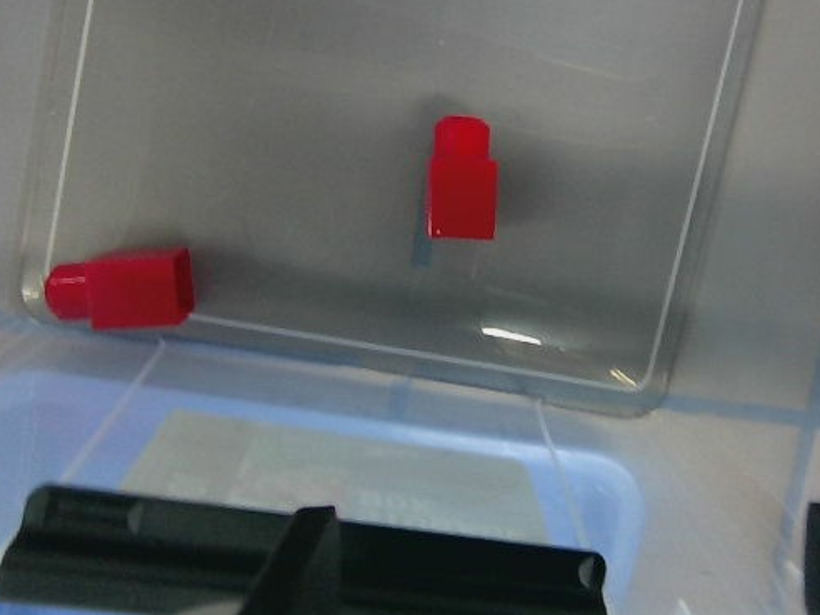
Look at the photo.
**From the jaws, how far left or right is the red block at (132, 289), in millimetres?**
183 to the left

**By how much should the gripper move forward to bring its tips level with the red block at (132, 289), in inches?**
7.3

